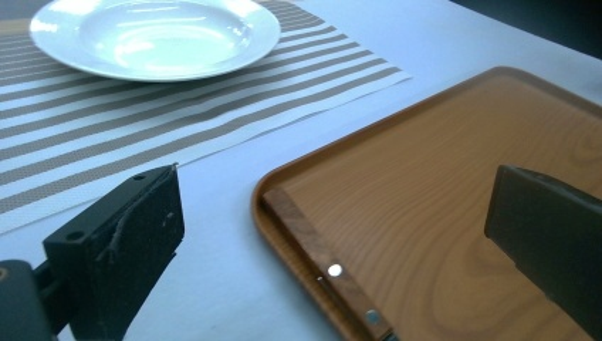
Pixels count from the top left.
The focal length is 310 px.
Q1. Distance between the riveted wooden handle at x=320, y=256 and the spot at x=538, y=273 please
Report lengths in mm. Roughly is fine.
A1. 100 mm

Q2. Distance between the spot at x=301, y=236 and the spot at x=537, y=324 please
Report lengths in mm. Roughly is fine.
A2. 135 mm

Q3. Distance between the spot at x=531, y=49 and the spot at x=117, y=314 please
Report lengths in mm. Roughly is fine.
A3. 584 mm

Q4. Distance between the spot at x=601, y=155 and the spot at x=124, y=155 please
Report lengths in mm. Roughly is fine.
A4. 401 mm

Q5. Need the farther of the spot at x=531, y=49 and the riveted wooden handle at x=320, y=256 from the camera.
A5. The spot at x=531, y=49

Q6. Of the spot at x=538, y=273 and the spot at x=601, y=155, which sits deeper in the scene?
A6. The spot at x=601, y=155

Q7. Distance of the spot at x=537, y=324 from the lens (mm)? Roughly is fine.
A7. 164 mm

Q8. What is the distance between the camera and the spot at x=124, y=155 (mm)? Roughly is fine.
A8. 209 mm

